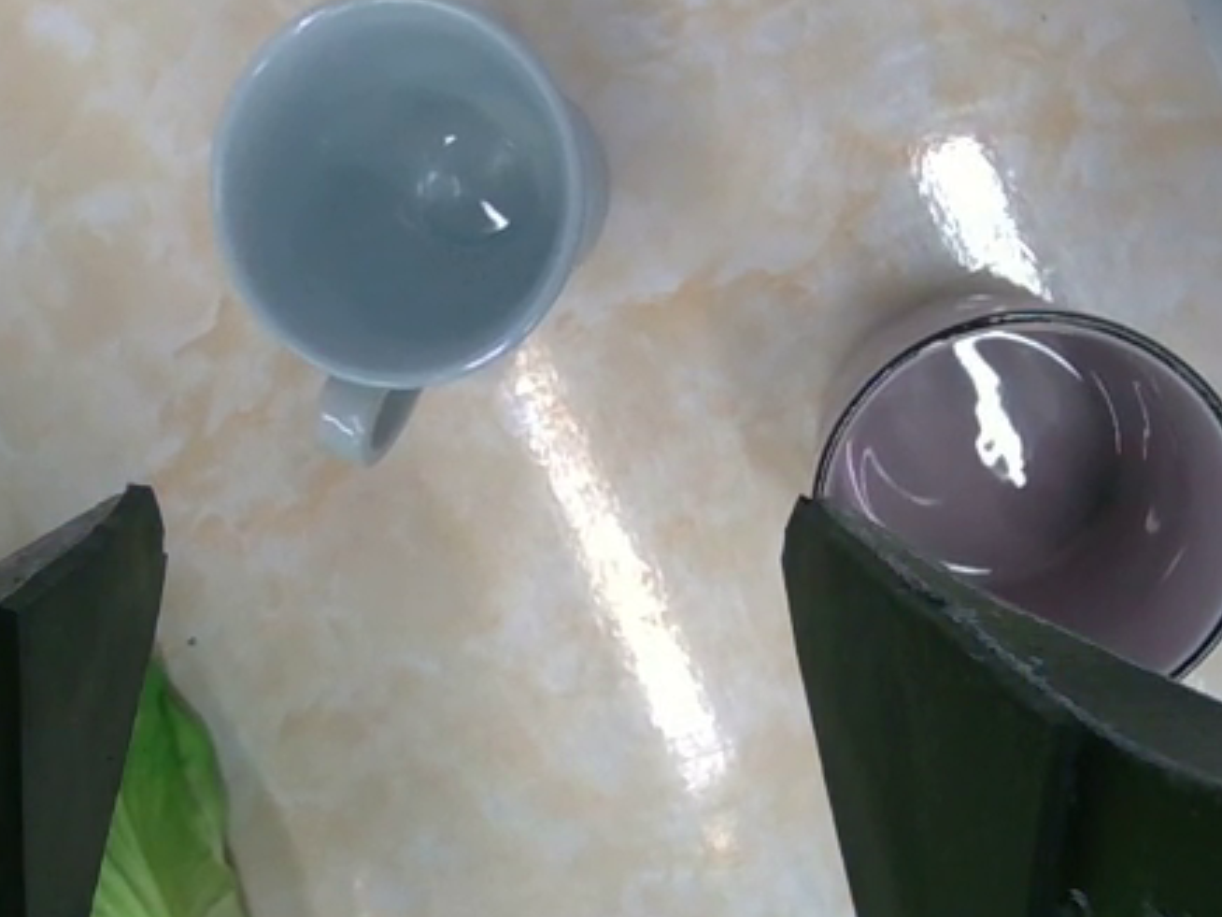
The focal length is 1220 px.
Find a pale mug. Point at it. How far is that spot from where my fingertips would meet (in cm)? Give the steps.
Where the fingertips would meet: at (472, 524), depth ≈ 14.9 cm
Pale mug: at (404, 180), depth ≈ 33.8 cm
Forward = object depth - fingertip depth = 33.8 - 14.9 = 18.9 cm
Right of the fingertips ≈ -2.4 cm
Down from the fingertips ≈ -6.9 cm
Distance = √(forward² + right² + down²) = √(18.9² + (-2.4)² + (-6.9)²) = 20.3 cm
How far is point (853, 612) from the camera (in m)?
0.12
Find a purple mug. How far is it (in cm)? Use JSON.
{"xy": [1038, 489], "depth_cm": 33.0}
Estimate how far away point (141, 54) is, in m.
0.38
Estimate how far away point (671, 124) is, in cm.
34.4
